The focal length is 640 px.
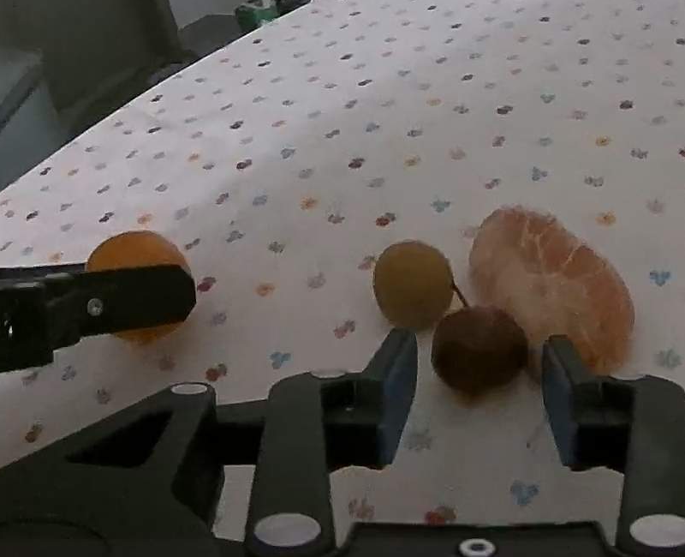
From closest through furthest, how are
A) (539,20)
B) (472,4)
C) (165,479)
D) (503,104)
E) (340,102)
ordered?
(165,479) → (503,104) → (340,102) → (539,20) → (472,4)

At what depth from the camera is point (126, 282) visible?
17.9cm

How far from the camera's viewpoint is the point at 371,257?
0.23 meters

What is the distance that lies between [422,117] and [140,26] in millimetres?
2516

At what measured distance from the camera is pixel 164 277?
192mm

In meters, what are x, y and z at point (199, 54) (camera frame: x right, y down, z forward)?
(-0.580, -0.840, 2.345)

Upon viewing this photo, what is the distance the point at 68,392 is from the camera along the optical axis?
21.0cm

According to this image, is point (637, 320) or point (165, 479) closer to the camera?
point (165, 479)

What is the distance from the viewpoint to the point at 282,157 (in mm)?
291

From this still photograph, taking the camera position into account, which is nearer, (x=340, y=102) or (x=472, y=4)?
(x=340, y=102)

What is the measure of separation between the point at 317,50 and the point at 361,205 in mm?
177

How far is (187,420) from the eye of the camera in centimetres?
8.7

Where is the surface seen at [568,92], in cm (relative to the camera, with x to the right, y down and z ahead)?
(10.3, -8.6, 27.5)

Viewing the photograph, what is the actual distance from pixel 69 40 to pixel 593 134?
249.4cm

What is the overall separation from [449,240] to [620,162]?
77 millimetres

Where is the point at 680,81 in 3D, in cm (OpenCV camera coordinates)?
(15.7, -9.1, 26.1)

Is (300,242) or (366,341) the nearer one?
(366,341)

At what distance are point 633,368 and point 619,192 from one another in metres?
0.08

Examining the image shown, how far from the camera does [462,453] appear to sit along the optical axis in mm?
159

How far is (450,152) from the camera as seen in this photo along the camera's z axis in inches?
10.34

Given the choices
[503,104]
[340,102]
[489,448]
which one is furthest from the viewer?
[340,102]

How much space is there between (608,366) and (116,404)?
152 millimetres

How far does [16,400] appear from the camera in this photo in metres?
0.21
